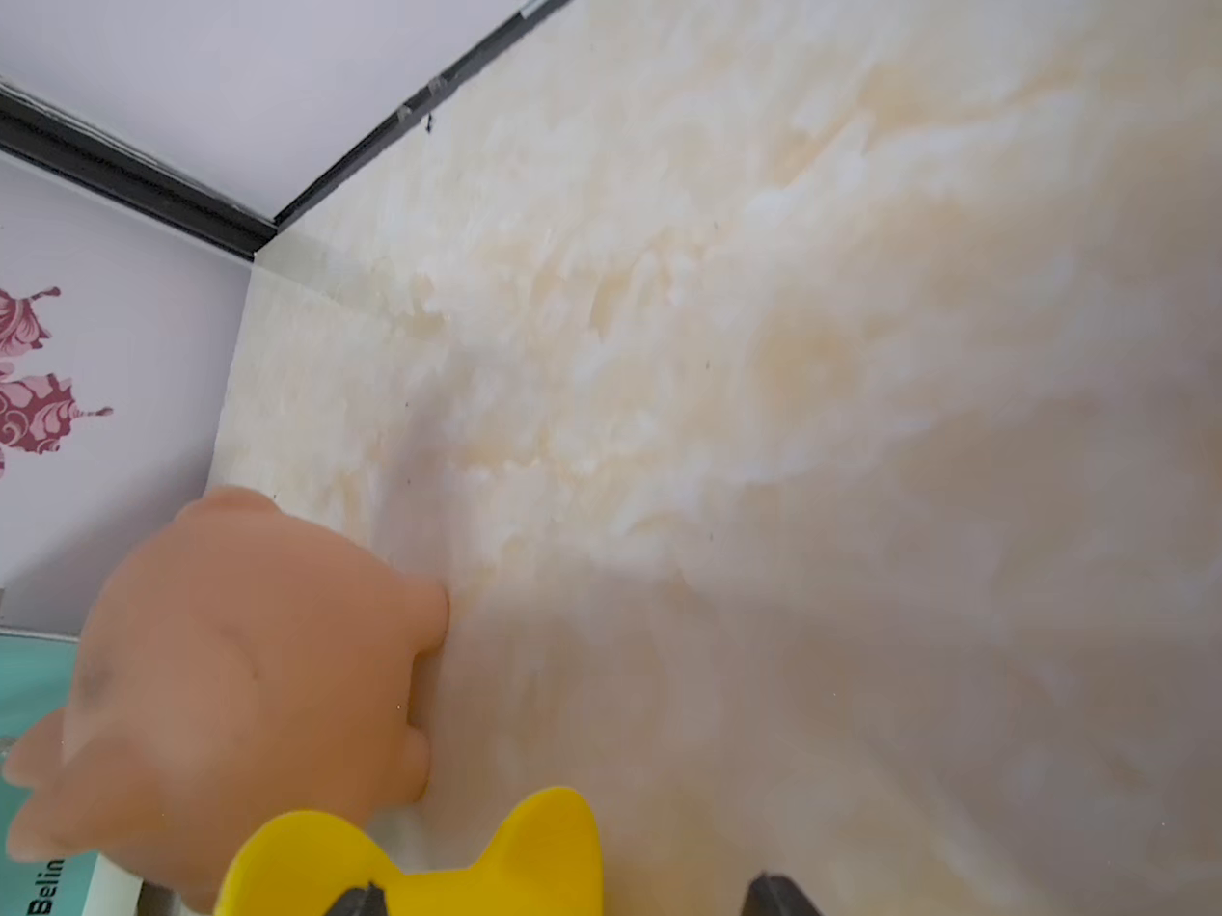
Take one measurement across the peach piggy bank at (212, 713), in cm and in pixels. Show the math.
Actual size ≈ 10.4 cm
Edge pixels: (79, 647), (398, 806)
Size in the image = sqrt((398 - 79)^2 + (806 - 647)^2) = 356 px
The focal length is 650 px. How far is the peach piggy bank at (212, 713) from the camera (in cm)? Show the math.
Distance = focal length * actual size / size in the image = 650 * 10.4 / 356 = 19.0 cm
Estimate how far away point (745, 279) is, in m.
0.166
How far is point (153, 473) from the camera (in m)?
0.574
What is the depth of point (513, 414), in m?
0.232
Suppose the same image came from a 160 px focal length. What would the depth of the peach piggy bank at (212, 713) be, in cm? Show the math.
Distance = focal length * actual size / size in the image = 160 * 10.4 / 356 = 4.7 cm
